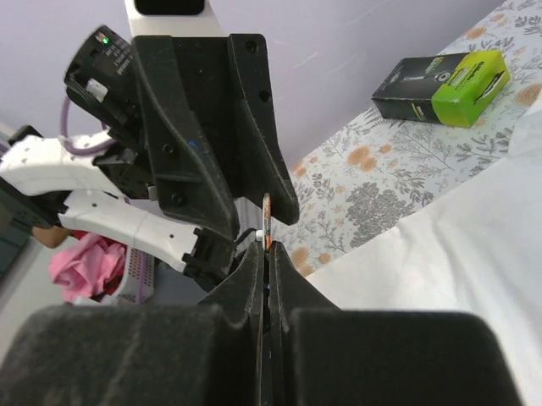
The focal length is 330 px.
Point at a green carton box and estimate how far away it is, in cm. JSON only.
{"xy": [443, 89], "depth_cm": 48.5}
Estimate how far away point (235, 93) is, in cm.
19.3
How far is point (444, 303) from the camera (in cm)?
35.9
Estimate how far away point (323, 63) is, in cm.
68.5
